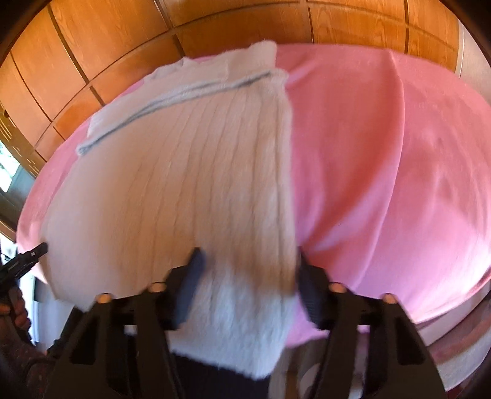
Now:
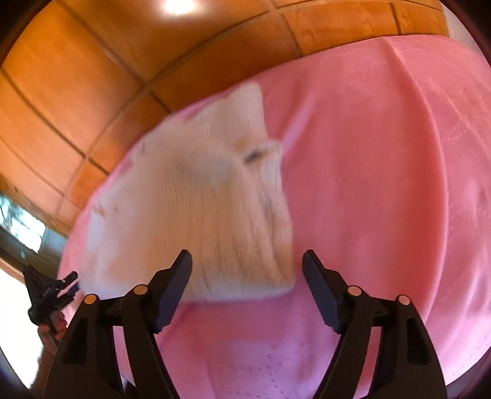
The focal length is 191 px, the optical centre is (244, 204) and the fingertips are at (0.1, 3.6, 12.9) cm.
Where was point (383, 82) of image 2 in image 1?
[373, 70]
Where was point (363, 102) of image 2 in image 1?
[353, 74]
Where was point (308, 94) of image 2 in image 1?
[312, 60]
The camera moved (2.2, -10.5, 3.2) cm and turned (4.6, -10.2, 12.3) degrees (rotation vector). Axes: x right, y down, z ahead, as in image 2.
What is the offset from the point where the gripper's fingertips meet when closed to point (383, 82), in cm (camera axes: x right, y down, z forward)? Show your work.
Match in image 1: (373, 70)
Lens distortion: too large to triangulate
Estimated depth: about 15.8 cm
Right of the camera: about 18.0 cm
Down from the camera: about -15.9 cm
From the fingertips = (right, down, depth) - fingertips = (18.0, -15.9, 15.8) - (0.1, 3.6, 12.9) = (17.9, -19.5, 2.9) cm
If I closed now, would that point be between the fingertips? no
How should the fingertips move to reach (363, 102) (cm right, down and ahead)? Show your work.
Match in image 1: (353, 74)
Lens distortion: too large to triangulate
Estimated depth: about 16.3 cm
Right of the camera: about 13.5 cm
Down from the camera: about -11.6 cm
From the fingertips = (right, down, depth) - fingertips = (13.5, -11.6, 16.3) - (0.1, 3.6, 12.9) = (13.4, -15.2, 3.4) cm
If I closed now, would that point be between the fingertips? no
